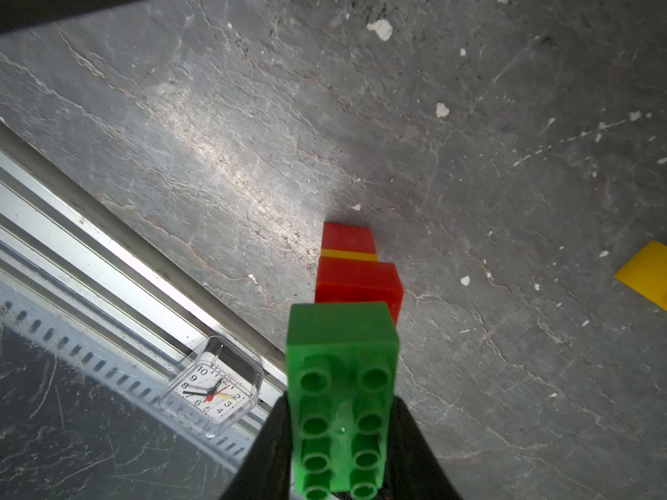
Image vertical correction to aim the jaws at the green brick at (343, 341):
up
